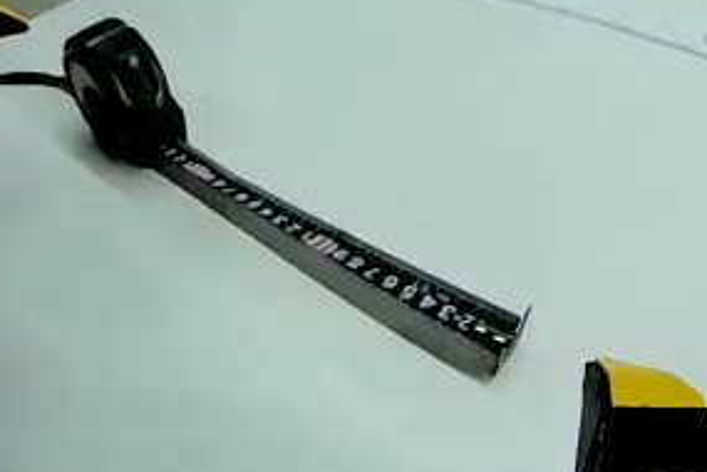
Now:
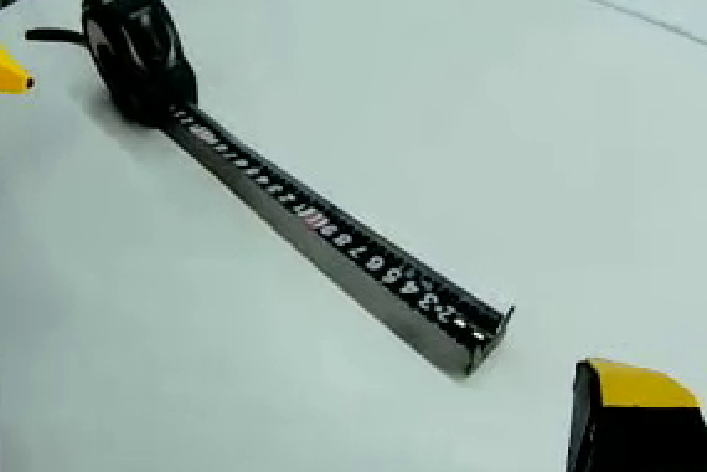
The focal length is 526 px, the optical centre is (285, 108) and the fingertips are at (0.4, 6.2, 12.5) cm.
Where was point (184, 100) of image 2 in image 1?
[174, 138]
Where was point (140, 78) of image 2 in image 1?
[129, 118]
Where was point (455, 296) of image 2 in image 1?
[472, 305]
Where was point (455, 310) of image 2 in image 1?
[474, 318]
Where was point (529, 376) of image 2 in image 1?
[541, 377]
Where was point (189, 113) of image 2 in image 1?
[181, 150]
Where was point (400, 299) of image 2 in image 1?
[420, 312]
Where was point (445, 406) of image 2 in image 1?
[459, 411]
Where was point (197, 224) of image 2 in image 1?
[194, 258]
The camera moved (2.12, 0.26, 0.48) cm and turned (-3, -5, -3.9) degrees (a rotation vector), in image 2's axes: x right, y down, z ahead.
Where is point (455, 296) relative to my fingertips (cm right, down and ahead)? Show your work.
In image 1: (472, 305)
Lens distortion: large, but it mostly cancels out here
Corrected for the turn = (472, 305) rotated by (3, 5, 3.9) degrees = (508, 294)
Shift in x = 508 - 455 = 53 px
Pixels from centre = 508 - 285 = 223 px
Depth = (focal length * move right - pixels from centre * move ahead) / shift = (526 * 2.12 - 223 * 0.48) / 53 = (1115.12 - 107.04) / 53 = 1008.08 / 53 = 19.0 cm
Right of the camera: about 6.7 cm
Down from the camera: about 7.4 cm
Offset = (right, down, depth) - fingertips = (6.7, 7.4, 19.0) - (0.4, 6.2, 12.5) = (6.3, 1.2, 6.5) cm
Would closing now pinch that exact spot? no
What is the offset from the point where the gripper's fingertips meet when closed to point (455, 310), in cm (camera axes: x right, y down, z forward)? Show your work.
In image 1: (474, 318)
Lens distortion: large, but it mostly cancels out here
Corrected for the turn = (474, 318) rotated by (3, 5, 3.9) degrees = (509, 307)
Shift in x = 509 - 455 = 54 px
Pixels from centre = 509 - 285 = 224 px
Depth = (focal length * move right - pixels from centre * move ahead) / shift = (526 * 2.12 - 224 * 0.48) / 54 = (1115.12 - 107.52) / 54 = 1007.6 / 54 = 18.7 cm
Right of the camera: about 6.6 cm
Down from the camera: about 7.9 cm
Offset = (right, down, depth) - fingertips = (6.6, 7.9, 18.7) - (0.4, 6.2, 12.5) = (6.2, 1.7, 6.2) cm
Would closing now pinch that exact spot? no
